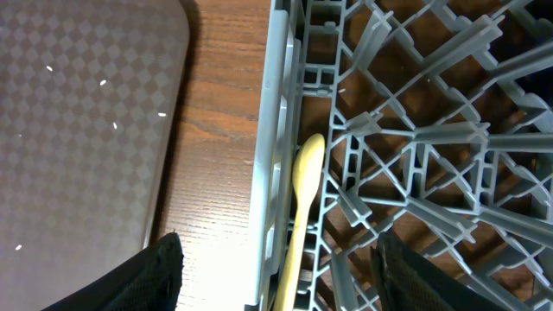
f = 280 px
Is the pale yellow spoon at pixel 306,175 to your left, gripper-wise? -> no
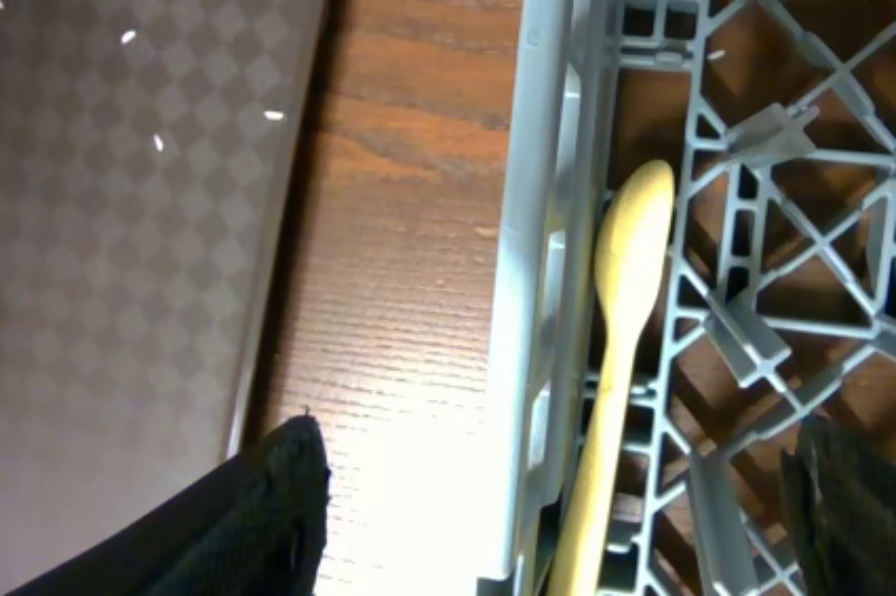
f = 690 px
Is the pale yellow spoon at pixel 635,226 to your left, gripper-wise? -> no
